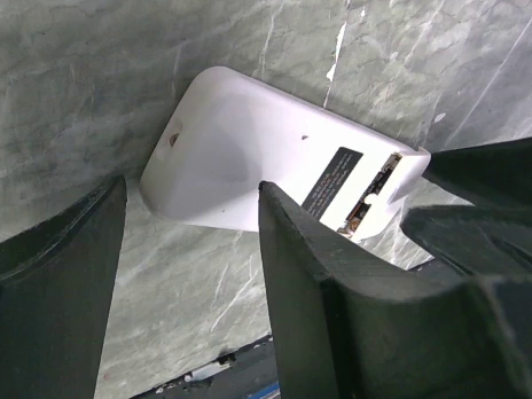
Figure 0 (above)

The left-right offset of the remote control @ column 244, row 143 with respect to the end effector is 0.017 m right.
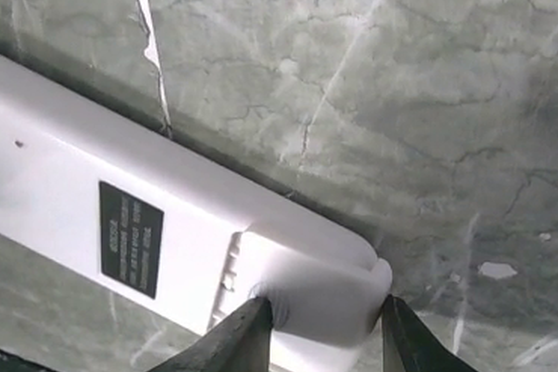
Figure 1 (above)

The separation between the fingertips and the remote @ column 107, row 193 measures 0.059 m.
